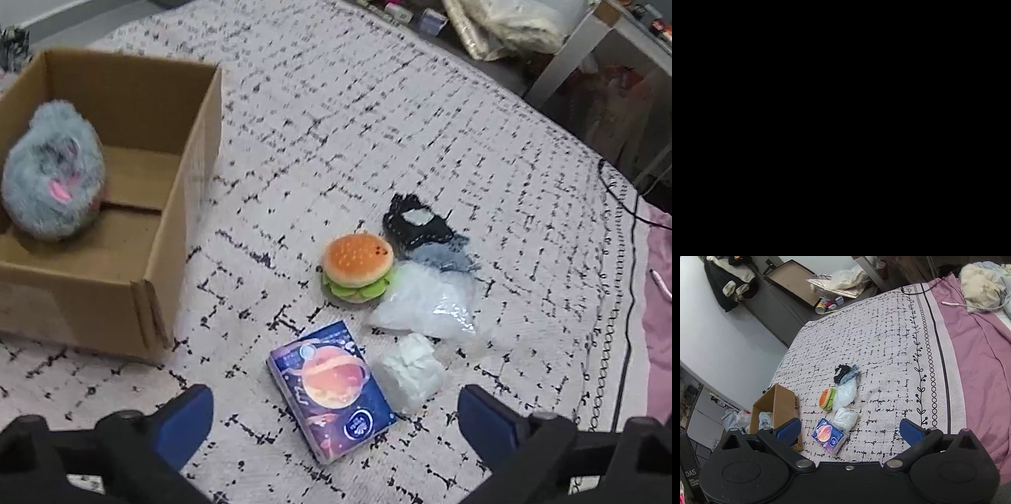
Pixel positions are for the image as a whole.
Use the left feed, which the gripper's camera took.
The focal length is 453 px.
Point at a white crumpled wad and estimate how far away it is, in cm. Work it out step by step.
Position in the image: (411, 370)
Edge pixels: (393, 344), (426, 401)
Span in the image = √((426 - 393)² + (401 - 344)²) = 66 px
True span ≈ 4.1 cm
Depth = focal length · true span / span in the image = 453 · 4.1 / 66 = 28.1 cm
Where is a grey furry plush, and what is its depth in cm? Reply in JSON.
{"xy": [53, 182], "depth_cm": 25.3}
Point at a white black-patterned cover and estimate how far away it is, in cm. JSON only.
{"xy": [403, 109], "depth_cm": 50.5}
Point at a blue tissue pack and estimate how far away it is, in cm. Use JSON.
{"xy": [332, 389], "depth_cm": 25.7}
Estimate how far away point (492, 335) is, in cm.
33.6
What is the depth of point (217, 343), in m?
0.286
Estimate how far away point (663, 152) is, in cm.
79.3
